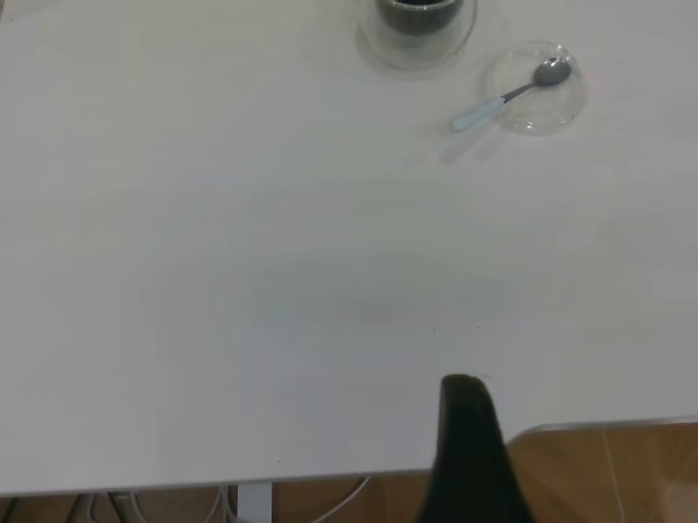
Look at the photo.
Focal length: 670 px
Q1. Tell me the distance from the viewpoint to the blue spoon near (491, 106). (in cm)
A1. About 56.8 centimeters from the camera.

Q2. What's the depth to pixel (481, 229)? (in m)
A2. Around 0.520 meters.

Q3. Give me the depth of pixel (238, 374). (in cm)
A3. Depth: 47.3 centimeters.

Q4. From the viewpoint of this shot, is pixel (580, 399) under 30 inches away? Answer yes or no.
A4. yes

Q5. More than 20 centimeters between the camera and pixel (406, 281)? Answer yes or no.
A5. yes

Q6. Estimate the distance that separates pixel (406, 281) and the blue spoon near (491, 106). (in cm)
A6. Looks like 17.9 centimeters.

